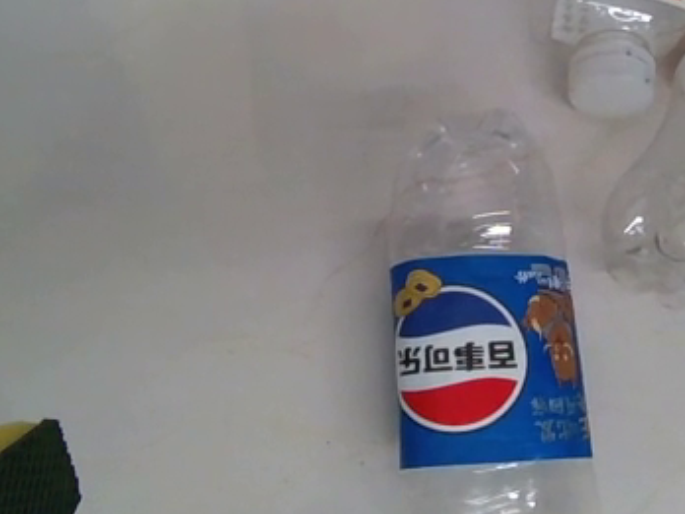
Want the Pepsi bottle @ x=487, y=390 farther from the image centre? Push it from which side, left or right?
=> left
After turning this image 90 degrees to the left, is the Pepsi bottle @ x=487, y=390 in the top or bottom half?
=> top
